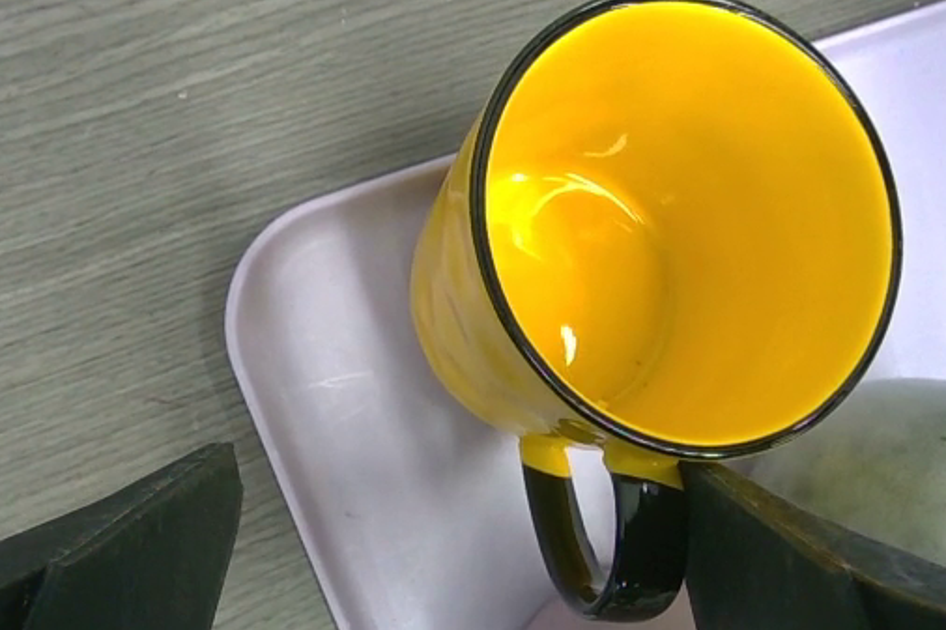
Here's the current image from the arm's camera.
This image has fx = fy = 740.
Query: In gripper-forward terms, how far away is the yellow cup from the tips? Report lengths in centimeters.
Result: 6.2 cm
Query: gripper has to go right for the yellow cup?
Result: Yes
